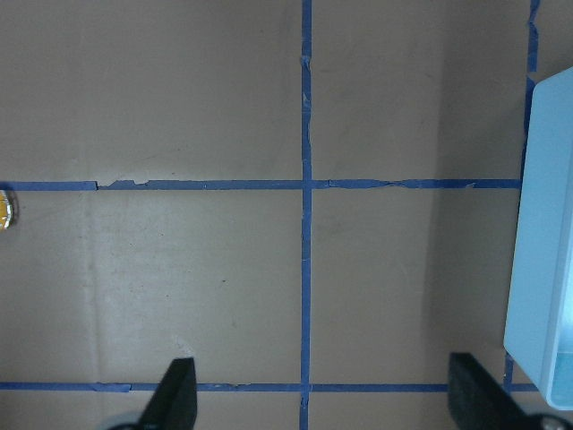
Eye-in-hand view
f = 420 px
The depth at the spot at pixel (263,389) is 489 millimeters.
From where the picture was taken, the spot at pixel (70,327) is about 481 millimeters away.
The depth of the spot at pixel (261,330) is 479 millimeters.
The spot at pixel (393,352) lies at roughly 480 millimeters from the camera.
In this image, the depth of the spot at pixel (451,275) is roughly 466 millimeters.
